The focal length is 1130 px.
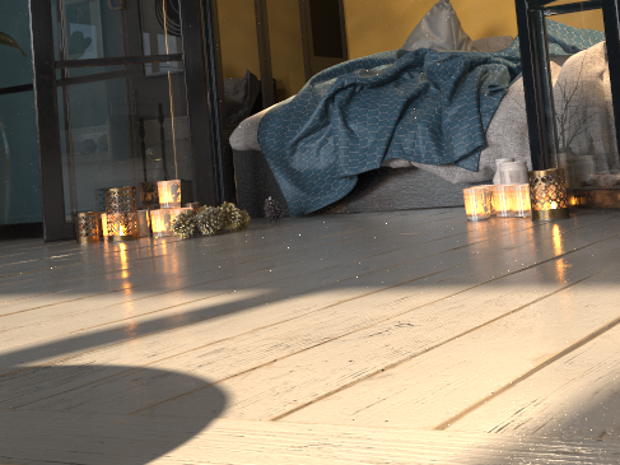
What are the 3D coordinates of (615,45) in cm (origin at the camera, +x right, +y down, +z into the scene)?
(84, -51, 305)

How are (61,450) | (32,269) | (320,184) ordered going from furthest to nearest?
(320,184) → (32,269) → (61,450)

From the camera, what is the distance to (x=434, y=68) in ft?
14.7

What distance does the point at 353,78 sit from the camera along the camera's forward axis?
4451 mm

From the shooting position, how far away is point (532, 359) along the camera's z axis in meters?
1.19

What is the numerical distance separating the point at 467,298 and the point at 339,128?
2756 mm

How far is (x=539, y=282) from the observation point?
6.00ft

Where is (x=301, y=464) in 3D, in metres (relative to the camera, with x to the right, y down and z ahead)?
(-0.01, 0.17, 0.87)

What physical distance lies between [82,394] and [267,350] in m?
0.26

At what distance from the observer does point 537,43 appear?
3.54 metres

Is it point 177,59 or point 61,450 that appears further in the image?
point 177,59

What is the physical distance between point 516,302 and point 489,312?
90 mm

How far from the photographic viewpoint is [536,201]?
3.20 metres

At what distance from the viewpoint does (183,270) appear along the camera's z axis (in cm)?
261

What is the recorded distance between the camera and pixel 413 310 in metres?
1.64

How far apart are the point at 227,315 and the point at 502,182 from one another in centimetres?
195

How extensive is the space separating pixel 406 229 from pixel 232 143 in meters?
1.66

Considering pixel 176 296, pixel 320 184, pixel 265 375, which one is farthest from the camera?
pixel 320 184

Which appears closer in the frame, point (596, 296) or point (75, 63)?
point (596, 296)

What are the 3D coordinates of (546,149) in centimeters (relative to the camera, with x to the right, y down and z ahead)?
(75, -26, 357)

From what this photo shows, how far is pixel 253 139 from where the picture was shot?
4716mm

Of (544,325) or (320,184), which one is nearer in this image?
(544,325)

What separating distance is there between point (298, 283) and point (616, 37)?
1398 mm
